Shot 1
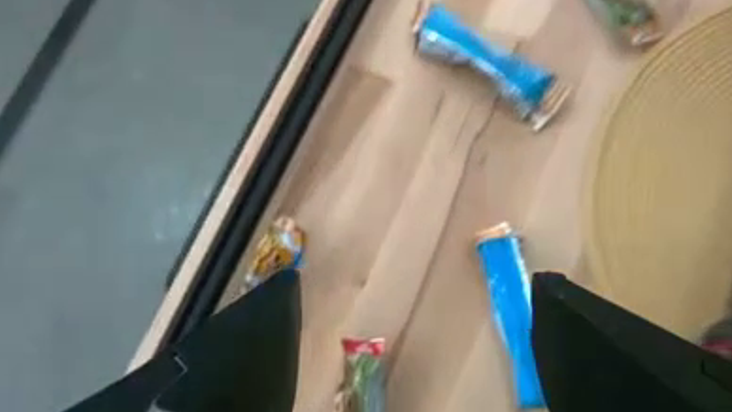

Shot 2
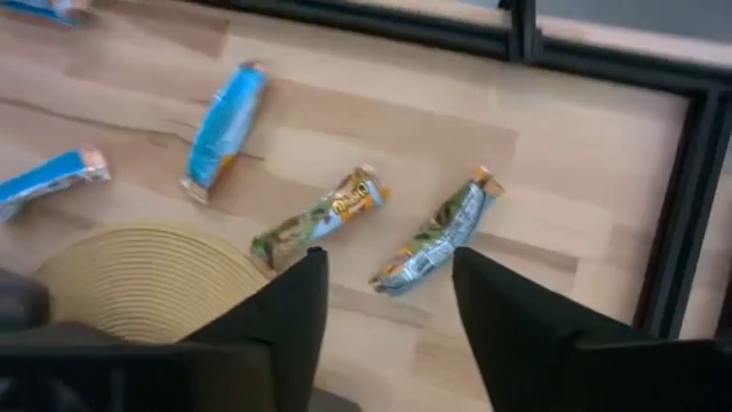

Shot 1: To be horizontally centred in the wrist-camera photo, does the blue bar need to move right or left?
left
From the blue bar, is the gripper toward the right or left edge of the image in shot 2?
right
